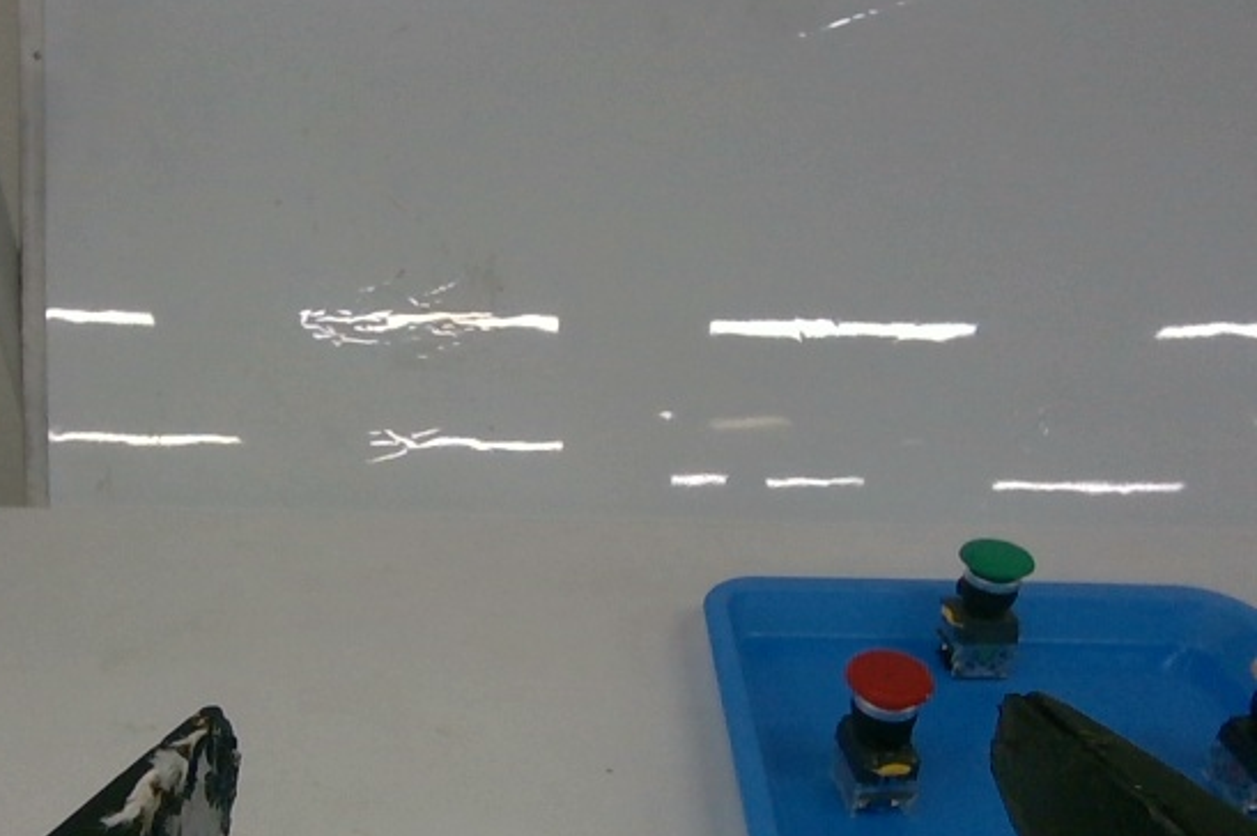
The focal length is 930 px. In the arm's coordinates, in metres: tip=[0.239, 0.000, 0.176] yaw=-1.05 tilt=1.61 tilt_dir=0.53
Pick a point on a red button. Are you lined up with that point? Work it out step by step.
Red button: at (885, 678)
Where the gripper would land if lowered straight down: below the image
Error right in the image ~ 0.142 m
Error up in the image ~ 0.254 m
Image right, in the arm's axes = (cos(yaw), sin(yaw)) = (cos(-1.05), sin(-1.05)) = (0.498, -0.867)
Image up, in the arm's axes = (-sin(yaw), cos(yaw)) = (0.867, 0.498)
Move = error right * image right + error up * image up = 0.142 * (0.498, -0.867) + 0.254 * (0.867, 0.498) = (0.291, 0.003) m
Target = tip + move = (0.239, 0.000) + (0.291, 0.003) = (0.530, 0.003) m
Distance to move = sqrt(0.291**2 + 0.003**2) = 0.291 m
Lined up (within 0.02 m)? 0.291 >= 0.02, so no
